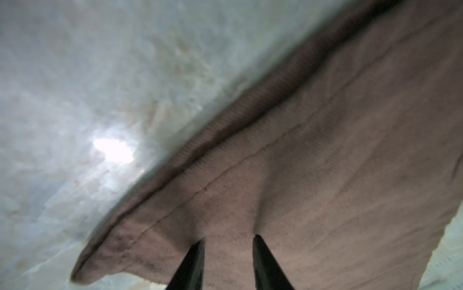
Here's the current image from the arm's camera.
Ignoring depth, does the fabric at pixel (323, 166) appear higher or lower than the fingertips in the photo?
higher
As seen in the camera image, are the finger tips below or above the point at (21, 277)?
above
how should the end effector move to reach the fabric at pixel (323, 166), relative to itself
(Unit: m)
0.048 to the right, 0.045 up, 0.006 forward
